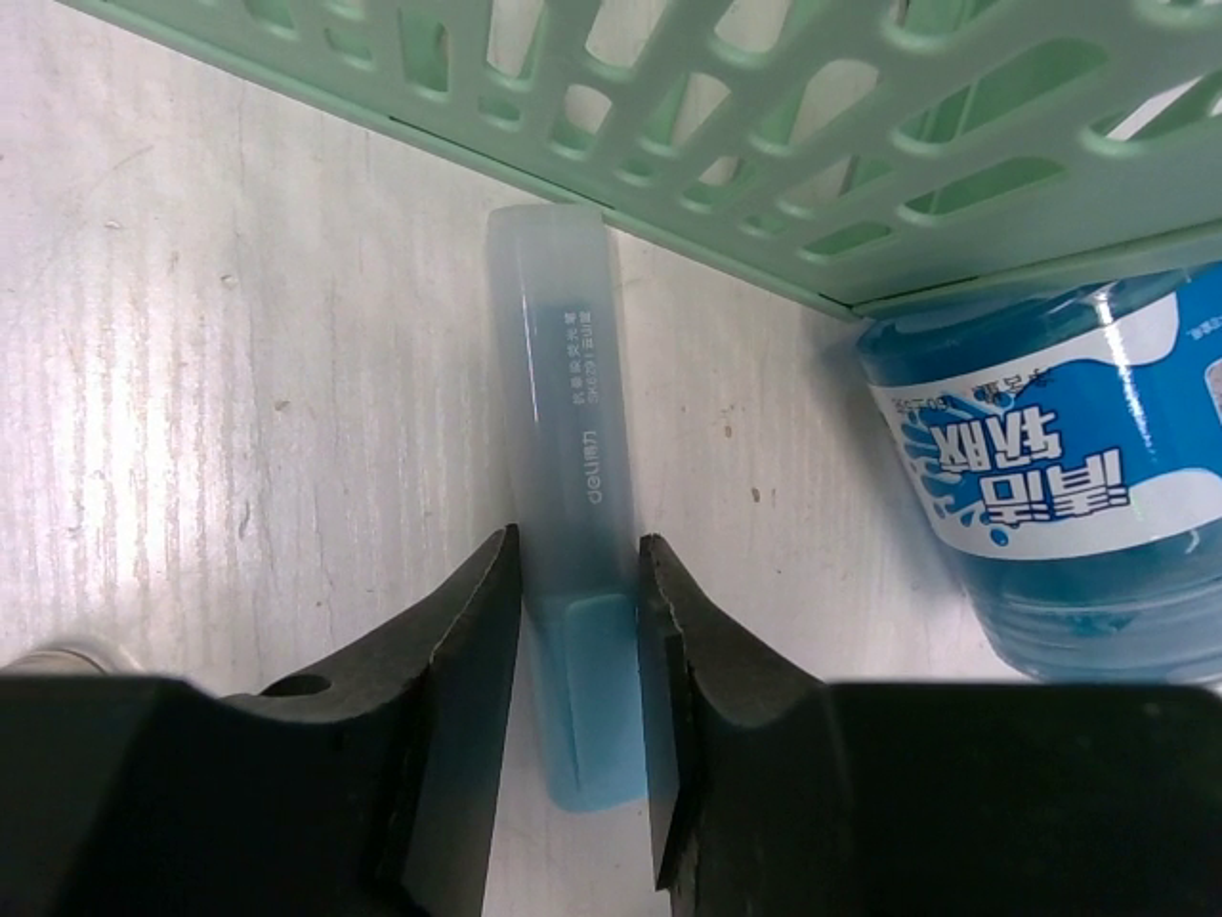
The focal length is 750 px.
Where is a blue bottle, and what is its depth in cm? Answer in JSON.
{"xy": [1054, 421], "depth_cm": 11.3}
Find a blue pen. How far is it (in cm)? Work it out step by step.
Pixel: (548, 268)
Endpoints: (543, 206), (605, 806)
Size in pixels = sqrt((605 - 543)^2 + (806 - 206)^2) = 603 px
Actual size: about 11.5 cm
Distance = focal length * actual size / size in pixels = 750 * 11.5 / 603 = 14.3 cm
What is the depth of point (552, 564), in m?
0.139
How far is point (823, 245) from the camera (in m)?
0.132
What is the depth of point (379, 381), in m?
0.143
